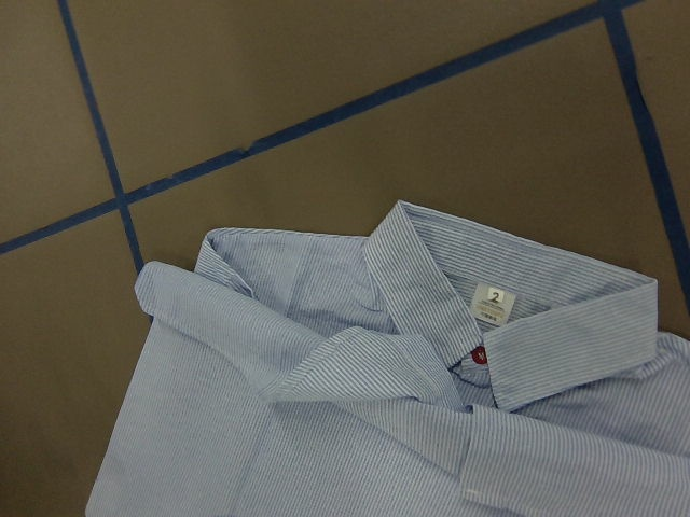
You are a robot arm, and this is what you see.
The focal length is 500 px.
(1) For this photo, is the point at (x=514, y=368) or the point at (x=51, y=144) closer to the camera?
Solution: The point at (x=514, y=368)
(2) I'd like the distance from the camera to the point at (x=52, y=129).
Solution: 17.6 in
(3) Between the point at (x=667, y=417) and the point at (x=235, y=114), what's closest to the camera?
Solution: The point at (x=667, y=417)
(4) How far off is the point at (x=667, y=417) from the point at (x=514, y=368)?
Solution: 3.5 in
